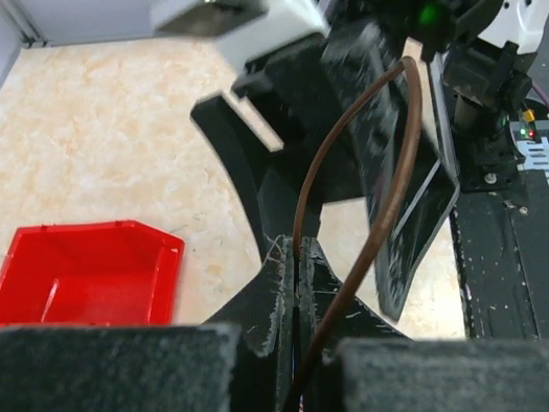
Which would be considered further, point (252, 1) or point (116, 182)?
point (116, 182)

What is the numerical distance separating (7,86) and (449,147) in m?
0.725

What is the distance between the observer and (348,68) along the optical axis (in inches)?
7.11

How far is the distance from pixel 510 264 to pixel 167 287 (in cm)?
37.4

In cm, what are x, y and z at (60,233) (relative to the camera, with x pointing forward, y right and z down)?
(51.4, -23.7, 3.0)

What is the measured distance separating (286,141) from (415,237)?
88mm

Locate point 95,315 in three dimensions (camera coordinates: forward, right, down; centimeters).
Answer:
(53.5, -20.6, 12.6)

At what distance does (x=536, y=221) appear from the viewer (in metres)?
0.494

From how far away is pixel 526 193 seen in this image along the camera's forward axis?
0.510 m

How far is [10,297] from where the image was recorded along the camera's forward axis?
19.62 inches

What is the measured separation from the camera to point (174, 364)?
0.033 metres

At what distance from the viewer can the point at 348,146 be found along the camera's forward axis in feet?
0.756

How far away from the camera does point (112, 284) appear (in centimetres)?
55.2

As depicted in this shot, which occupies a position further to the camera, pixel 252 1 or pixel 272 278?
pixel 252 1

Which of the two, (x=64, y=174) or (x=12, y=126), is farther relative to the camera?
(x=12, y=126)

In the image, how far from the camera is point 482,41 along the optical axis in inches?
17.39

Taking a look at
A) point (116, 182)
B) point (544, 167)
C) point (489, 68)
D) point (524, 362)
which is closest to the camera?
point (524, 362)

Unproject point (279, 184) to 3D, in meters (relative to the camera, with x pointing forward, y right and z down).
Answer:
(0.249, 0.003, -0.012)

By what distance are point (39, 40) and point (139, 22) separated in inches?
7.91

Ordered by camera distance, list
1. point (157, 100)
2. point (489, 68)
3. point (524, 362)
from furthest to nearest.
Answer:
point (157, 100), point (489, 68), point (524, 362)

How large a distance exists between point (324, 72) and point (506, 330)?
0.373m

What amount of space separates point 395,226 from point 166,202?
0.445 m

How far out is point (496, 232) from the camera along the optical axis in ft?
1.636
